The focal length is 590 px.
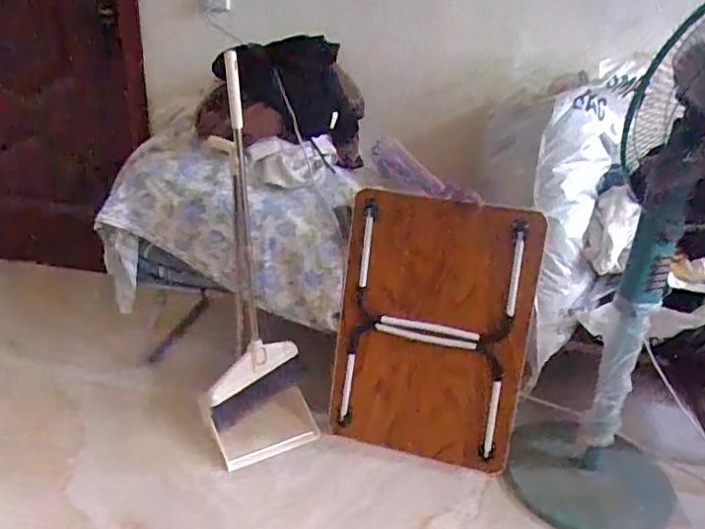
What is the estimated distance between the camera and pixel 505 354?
1.480m

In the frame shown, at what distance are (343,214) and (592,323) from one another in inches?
26.48

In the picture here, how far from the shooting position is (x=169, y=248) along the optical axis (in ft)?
4.965

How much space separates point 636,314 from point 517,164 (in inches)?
22.01

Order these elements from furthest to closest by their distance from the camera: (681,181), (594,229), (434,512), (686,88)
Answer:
(594,229)
(434,512)
(681,181)
(686,88)

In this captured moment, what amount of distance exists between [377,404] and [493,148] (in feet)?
2.547

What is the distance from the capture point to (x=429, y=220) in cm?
150.1

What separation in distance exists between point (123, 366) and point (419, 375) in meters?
0.837

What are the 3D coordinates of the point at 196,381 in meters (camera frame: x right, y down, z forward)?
(-0.440, 0.330, 1.665)

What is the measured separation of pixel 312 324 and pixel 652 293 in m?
0.815

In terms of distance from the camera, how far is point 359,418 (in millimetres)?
1540

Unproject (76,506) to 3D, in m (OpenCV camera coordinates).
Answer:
(-0.634, 0.556, 1.356)

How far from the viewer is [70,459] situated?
142.6 centimetres

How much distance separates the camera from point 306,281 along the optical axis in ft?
4.968

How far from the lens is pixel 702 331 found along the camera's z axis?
58.40 inches

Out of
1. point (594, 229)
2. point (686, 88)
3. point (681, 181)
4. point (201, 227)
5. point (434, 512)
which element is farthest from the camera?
point (594, 229)

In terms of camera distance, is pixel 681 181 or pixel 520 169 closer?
pixel 681 181

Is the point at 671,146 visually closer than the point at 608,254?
Yes

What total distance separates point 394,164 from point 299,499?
0.846 metres

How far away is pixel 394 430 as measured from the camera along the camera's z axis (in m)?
1.523

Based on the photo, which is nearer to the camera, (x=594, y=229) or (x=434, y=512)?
(x=434, y=512)

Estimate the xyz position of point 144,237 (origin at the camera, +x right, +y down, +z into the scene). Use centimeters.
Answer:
(-52.1, -6.8, 147.7)

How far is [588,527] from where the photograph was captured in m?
1.366
